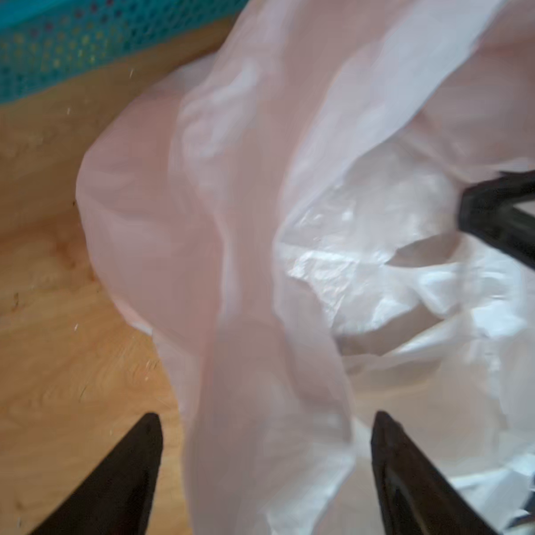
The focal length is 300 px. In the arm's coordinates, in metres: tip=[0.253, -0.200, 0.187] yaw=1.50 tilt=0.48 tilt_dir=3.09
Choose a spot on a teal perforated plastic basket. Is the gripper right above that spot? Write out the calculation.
Teal perforated plastic basket: at (20, 45)
Spot straight below the gripper: (261, 322)
Offset right in the image ≈ -0.164 m
Offset up in the image ≈ 0.187 m
Image right, in the arm's axes = (cos(yaw), sin(yaw)) = (cos(1.50), sin(1.50)) = (0.071, 0.997)
Image up, in the arm's axes = (-sin(yaw), cos(yaw)) = (-0.997, 0.071)
Move = offset right × image right + offset up × image up = -0.164 × (0.071, 0.997) + 0.187 × (-0.997, 0.071) = (-0.198, -0.150) m
Target = tip + move = (0.253, -0.200) + (-0.198, -0.150) = (0.055, -0.350) m
Length of the move = √((-0.198)² + (-0.150)²) = 0.248 m
Lined up (within 0.02 m)? 0.248 ≥ 0.02, so no
